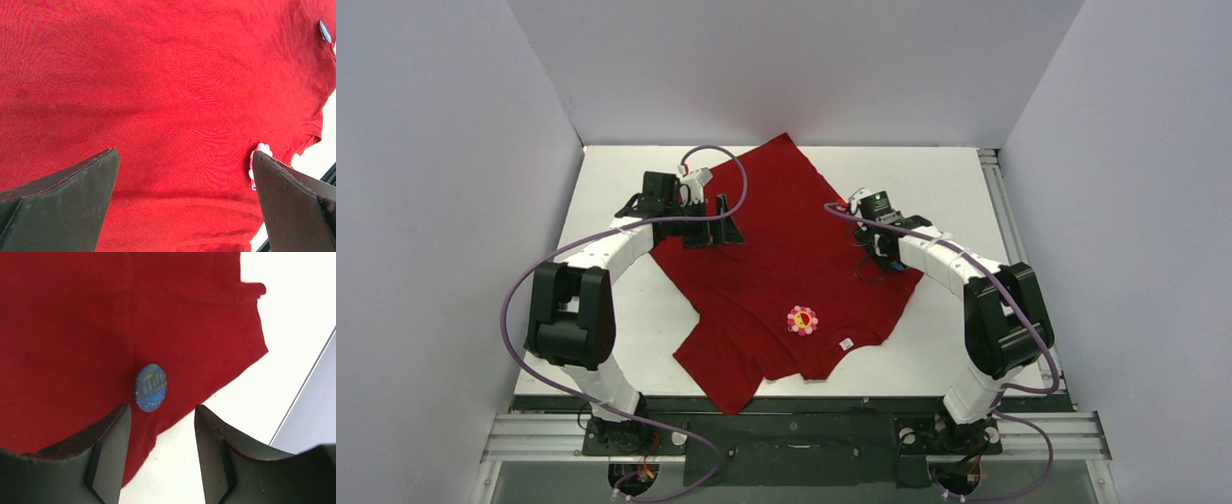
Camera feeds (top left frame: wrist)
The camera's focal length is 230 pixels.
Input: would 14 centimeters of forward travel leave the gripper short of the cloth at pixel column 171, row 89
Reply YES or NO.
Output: NO
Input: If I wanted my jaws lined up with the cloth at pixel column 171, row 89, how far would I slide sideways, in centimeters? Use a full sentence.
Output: With respect to the gripper tips, the lateral displacement of the cloth at pixel column 171, row 89 is 1.9 centimeters to the left.
